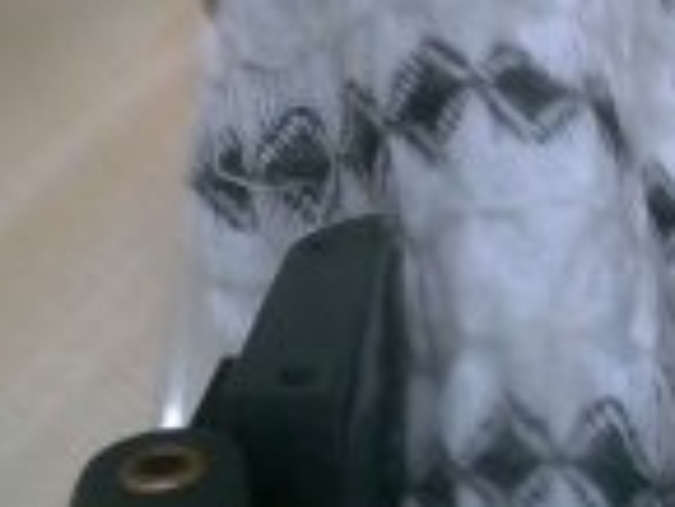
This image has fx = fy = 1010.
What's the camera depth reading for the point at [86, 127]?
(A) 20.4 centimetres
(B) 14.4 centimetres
(B)
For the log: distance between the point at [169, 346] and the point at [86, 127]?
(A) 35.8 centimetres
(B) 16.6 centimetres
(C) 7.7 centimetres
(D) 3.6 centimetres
(D)
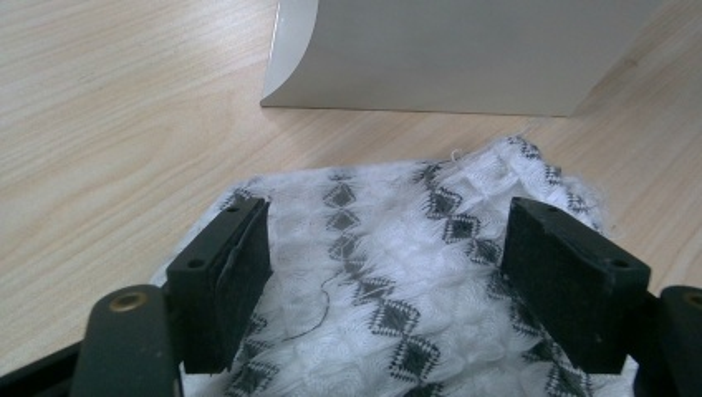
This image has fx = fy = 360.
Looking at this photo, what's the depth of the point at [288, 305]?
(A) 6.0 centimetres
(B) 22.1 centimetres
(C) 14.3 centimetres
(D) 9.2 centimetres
(D)
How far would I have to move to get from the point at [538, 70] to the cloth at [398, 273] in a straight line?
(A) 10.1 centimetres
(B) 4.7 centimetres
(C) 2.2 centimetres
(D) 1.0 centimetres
(A)
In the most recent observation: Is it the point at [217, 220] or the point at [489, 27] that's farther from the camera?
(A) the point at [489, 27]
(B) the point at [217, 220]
(A)
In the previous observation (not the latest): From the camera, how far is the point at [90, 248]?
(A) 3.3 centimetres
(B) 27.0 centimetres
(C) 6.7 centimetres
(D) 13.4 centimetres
(D)
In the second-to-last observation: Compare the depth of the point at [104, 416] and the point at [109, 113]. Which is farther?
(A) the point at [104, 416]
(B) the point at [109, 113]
(B)
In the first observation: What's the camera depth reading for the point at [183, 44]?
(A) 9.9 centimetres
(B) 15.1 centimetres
(B)
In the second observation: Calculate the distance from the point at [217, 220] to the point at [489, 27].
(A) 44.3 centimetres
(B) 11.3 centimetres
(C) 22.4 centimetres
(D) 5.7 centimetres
(B)
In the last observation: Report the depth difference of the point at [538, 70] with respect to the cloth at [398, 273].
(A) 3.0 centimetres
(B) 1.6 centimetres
(A)
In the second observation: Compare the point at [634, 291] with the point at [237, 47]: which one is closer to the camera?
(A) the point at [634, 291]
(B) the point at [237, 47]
(A)
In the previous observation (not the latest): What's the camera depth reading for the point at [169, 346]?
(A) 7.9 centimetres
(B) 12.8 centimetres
(B)
